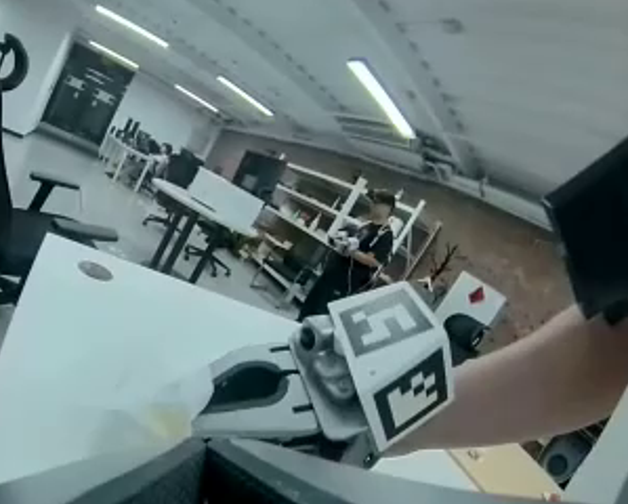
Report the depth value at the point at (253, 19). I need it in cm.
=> Approximately 344 cm.
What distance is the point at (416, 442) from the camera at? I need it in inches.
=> I'd estimate 10 in.
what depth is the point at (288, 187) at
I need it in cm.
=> 533 cm or so.
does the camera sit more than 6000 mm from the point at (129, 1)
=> No.
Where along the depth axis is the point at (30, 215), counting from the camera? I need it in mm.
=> The point at (30, 215) sits about 995 mm away.
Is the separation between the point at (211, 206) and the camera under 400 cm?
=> Yes.
